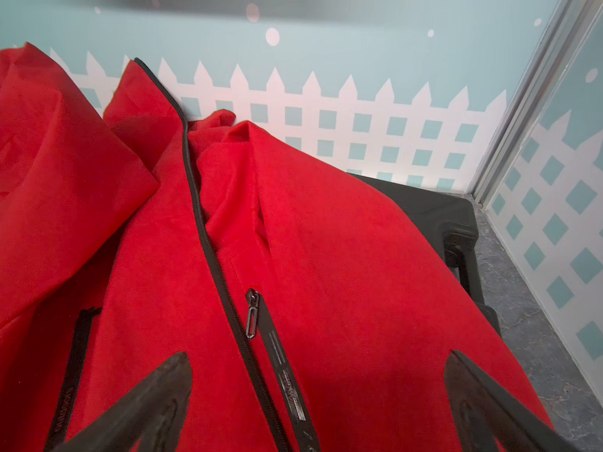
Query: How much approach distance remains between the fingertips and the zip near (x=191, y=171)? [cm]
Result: 22.9
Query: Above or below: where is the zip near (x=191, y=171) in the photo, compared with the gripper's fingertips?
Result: above
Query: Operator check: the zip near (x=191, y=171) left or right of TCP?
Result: left
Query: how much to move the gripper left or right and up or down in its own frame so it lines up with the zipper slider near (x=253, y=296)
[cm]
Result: left 6.0, down 6.9
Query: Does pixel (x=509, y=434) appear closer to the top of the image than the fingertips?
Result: no
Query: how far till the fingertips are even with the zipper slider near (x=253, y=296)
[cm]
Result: 11.7
